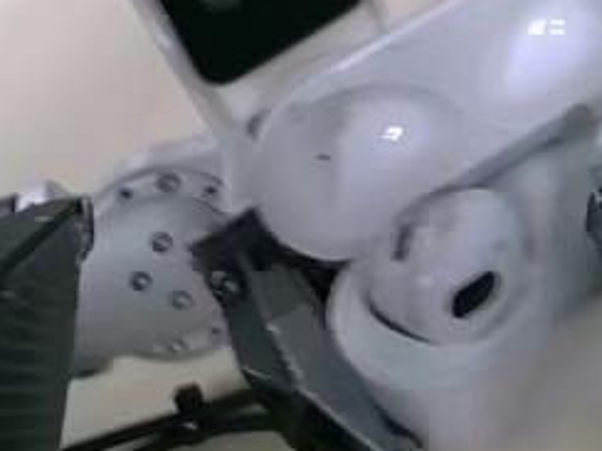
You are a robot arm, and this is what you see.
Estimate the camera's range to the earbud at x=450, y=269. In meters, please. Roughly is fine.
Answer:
Somewhere near 0.12 m.
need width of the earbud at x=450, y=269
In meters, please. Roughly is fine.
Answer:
About 0.02 m.
